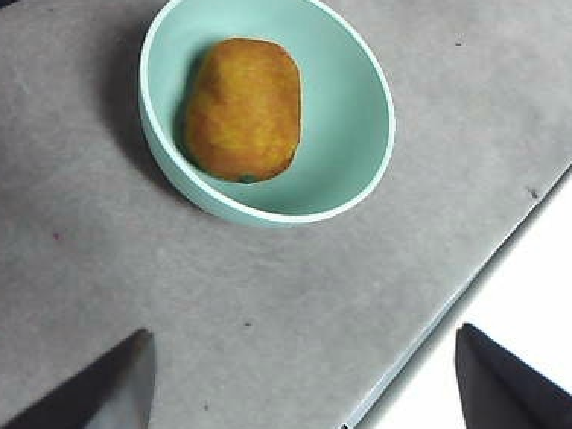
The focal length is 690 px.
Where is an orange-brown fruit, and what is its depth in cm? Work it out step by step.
Location: (244, 102)
Edges: (242, 38), (242, 180)
Size in the image = 180 - 38 = 142 px
Real size: about 6.6 cm
Distance from the camera = focal length * real size / size in the image = 690 * 6.6 / 142 = 32.1 cm
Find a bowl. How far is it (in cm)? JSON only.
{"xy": [343, 157], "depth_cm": 34.0}
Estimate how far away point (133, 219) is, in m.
0.312
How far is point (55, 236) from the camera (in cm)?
29.4
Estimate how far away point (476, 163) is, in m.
0.415
